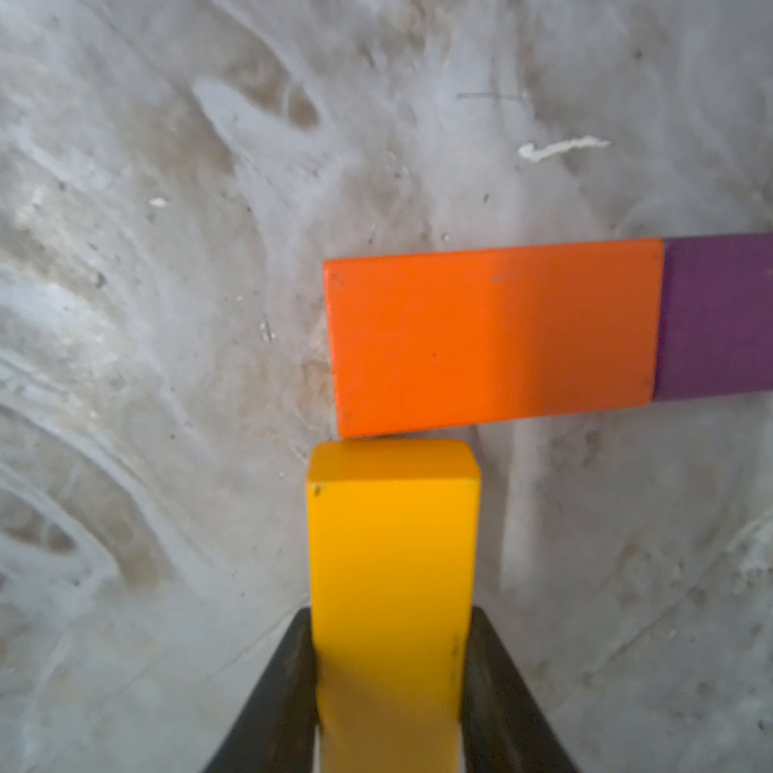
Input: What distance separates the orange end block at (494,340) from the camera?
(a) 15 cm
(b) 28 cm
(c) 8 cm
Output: c
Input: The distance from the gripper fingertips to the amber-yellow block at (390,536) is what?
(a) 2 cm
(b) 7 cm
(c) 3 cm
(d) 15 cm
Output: c
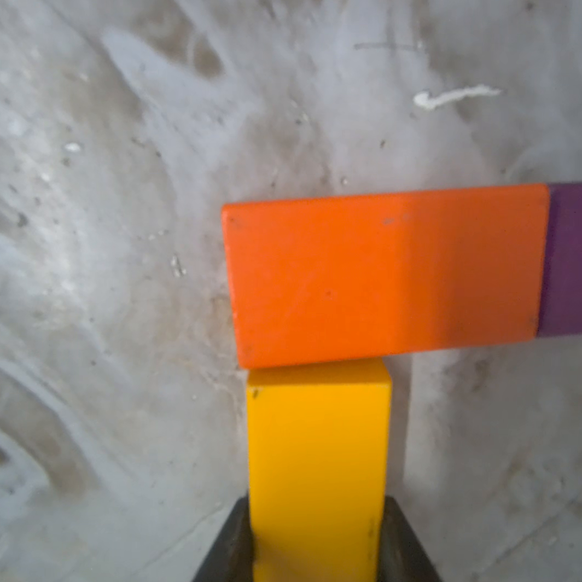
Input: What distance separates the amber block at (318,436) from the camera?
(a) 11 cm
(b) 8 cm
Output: b
